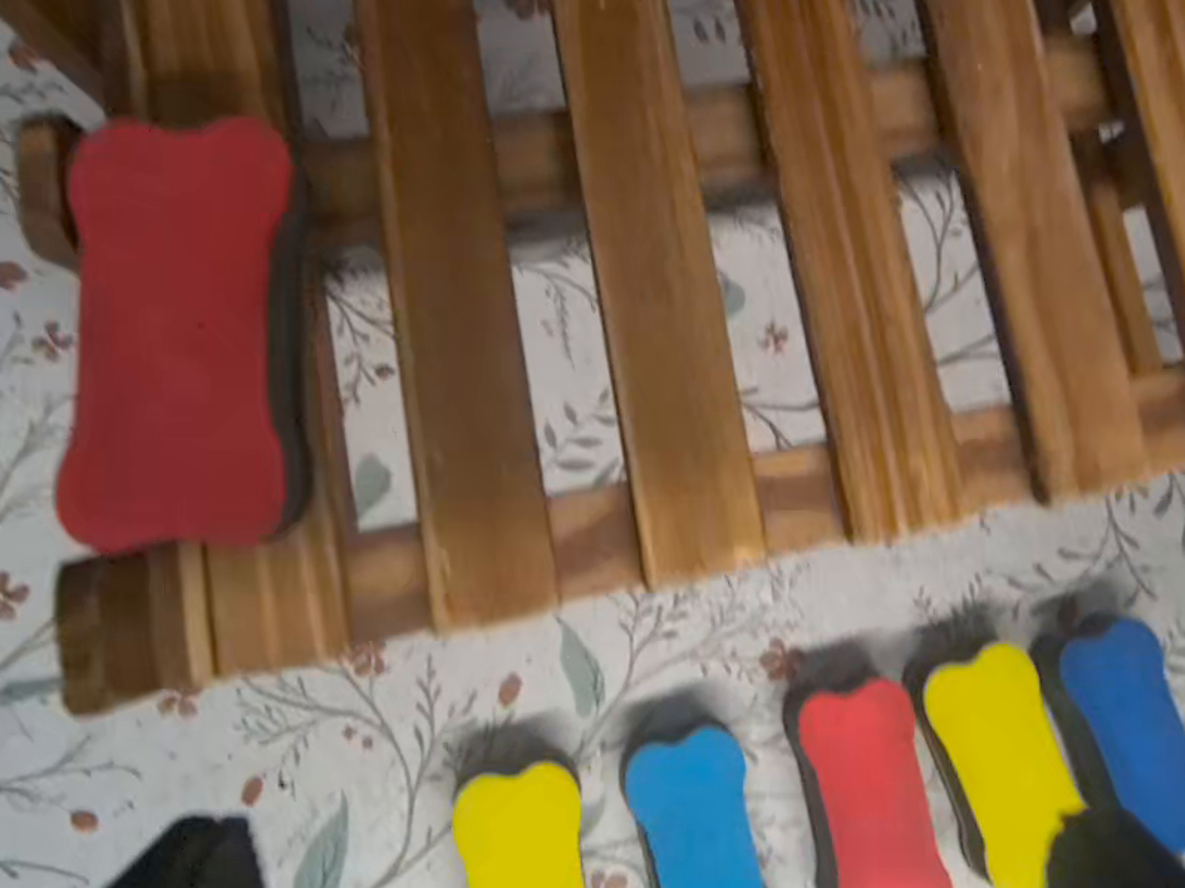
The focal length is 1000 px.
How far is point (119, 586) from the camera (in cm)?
16.7
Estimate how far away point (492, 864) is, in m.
0.292
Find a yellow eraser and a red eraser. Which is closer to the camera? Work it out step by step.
Yellow eraser: pixel (514, 820), depth: about 29.5 cm
Red eraser: pixel (186, 466), depth: about 16.4 cm
Compare the depths: 16.4 < 29.5
Closer to the camera: red eraser
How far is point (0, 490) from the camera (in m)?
0.316
